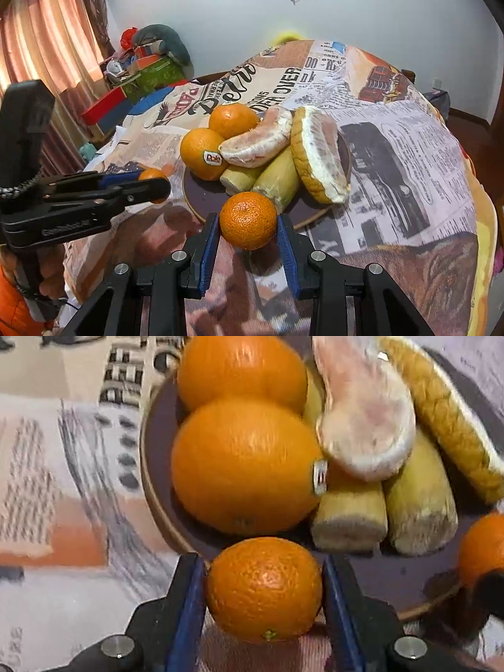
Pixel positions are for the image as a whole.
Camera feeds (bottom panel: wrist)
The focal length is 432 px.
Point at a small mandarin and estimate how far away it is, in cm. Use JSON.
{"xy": [263, 590], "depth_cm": 10.8}
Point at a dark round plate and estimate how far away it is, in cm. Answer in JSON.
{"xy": [153, 453], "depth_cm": 20.1}
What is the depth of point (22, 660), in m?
0.129
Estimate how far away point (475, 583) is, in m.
0.143
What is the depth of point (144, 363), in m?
0.256
